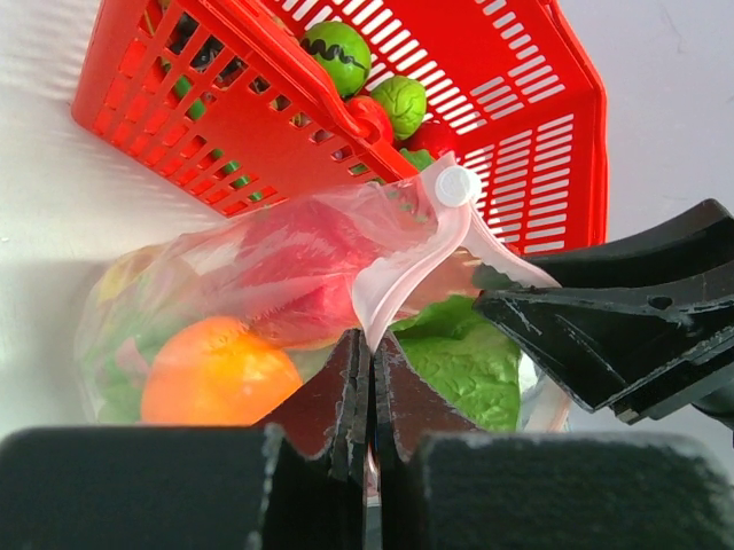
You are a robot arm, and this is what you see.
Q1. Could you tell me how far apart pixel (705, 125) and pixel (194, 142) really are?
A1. 70.2 cm.

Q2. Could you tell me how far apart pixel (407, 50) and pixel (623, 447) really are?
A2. 60.5 cm.

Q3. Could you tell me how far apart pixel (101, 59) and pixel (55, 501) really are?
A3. 33.5 cm.

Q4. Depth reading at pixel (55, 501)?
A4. 2.8 cm.

